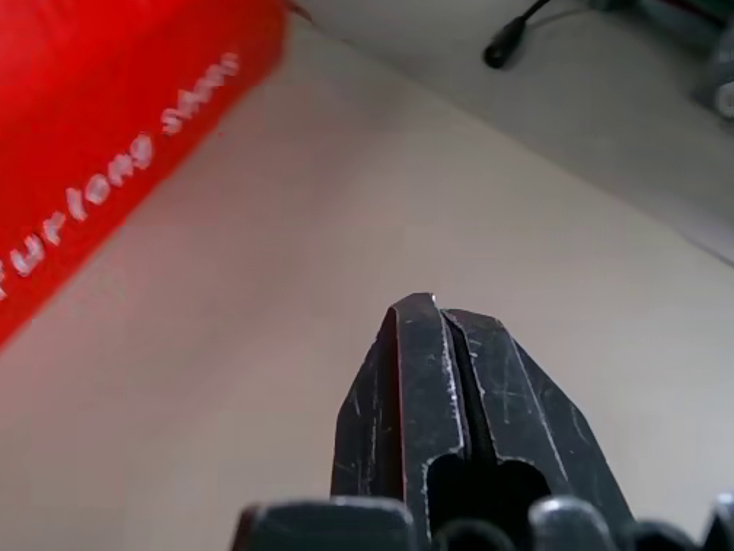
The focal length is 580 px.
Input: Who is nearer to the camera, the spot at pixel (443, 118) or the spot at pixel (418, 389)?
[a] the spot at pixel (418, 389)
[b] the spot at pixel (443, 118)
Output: a
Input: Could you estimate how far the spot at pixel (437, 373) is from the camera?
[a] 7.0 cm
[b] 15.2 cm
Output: a
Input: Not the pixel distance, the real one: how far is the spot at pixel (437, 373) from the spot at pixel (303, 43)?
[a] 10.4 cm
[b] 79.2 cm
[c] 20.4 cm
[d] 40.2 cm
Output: c
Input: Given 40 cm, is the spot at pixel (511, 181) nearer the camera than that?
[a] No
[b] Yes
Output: b
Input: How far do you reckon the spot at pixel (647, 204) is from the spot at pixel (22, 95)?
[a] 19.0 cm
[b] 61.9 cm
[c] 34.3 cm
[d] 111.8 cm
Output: a
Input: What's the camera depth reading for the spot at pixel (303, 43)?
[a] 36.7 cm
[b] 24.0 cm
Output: b
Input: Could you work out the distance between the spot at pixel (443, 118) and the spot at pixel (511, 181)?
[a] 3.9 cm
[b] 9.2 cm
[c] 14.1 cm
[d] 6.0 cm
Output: a
